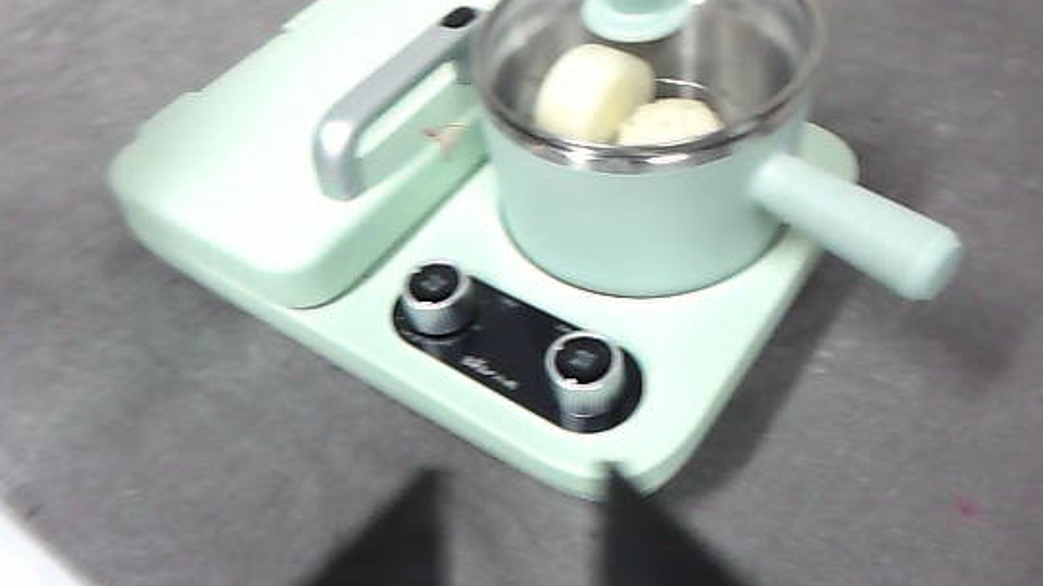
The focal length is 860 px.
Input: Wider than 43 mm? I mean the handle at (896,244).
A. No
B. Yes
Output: A. No
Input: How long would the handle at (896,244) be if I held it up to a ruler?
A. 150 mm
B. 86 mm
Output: B. 86 mm
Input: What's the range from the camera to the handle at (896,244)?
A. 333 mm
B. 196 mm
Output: A. 333 mm
